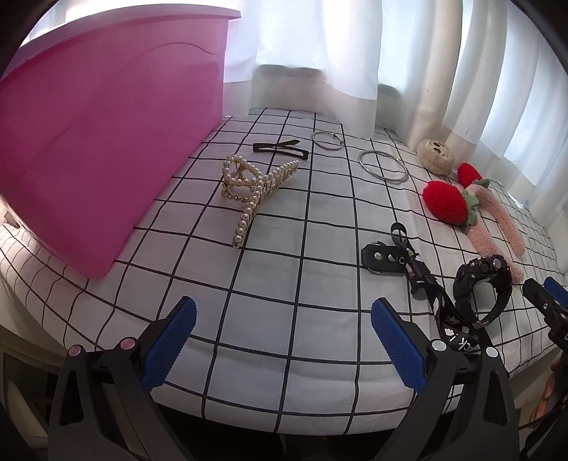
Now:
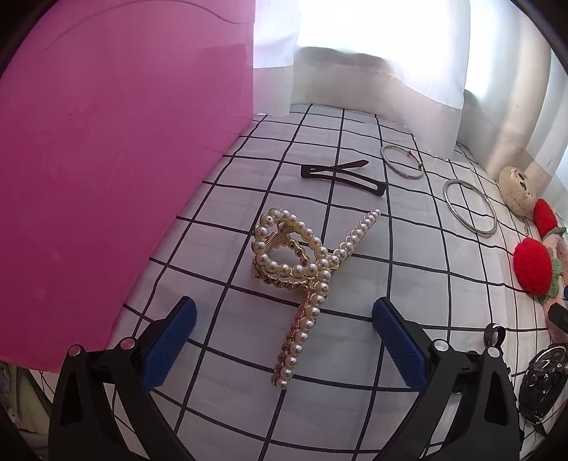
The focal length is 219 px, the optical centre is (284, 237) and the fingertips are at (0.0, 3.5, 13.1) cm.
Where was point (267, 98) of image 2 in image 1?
[232, 104]
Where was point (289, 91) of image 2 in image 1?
[248, 99]
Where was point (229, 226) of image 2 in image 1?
[207, 178]
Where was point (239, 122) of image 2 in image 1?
[212, 122]
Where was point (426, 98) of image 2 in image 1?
[345, 95]
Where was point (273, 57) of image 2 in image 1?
[237, 74]
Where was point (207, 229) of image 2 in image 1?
[193, 181]
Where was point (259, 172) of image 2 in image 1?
[225, 151]
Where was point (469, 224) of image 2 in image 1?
[379, 175]
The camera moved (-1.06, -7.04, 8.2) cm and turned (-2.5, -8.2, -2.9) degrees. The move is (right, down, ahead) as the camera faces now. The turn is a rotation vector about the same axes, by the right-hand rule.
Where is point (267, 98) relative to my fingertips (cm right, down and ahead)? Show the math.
Same point in image 1: (232, 104)
Lens distortion: too large to triangulate
Depth by eye ~ 22.7 cm
Right of the camera ~ -2.1 cm
Down from the camera ~ -16.9 cm
Offset = (right, down, depth) - fingertips = (-2.1, -16.9, 22.7) - (0.0, 3.5, 13.1) = (-2.1, -20.4, 9.6) cm
Between the fingers? no
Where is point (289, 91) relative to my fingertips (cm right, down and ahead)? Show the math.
Same point in image 1: (248, 99)
Lens distortion: too large to triangulate
Depth by eye ~ 22.6 cm
Right of the camera ~ 0.6 cm
Down from the camera ~ -18.0 cm
Offset = (right, down, depth) - fingertips = (0.6, -18.0, 22.6) - (0.0, 3.5, 13.1) = (0.6, -21.5, 9.5) cm
Between the fingers? no
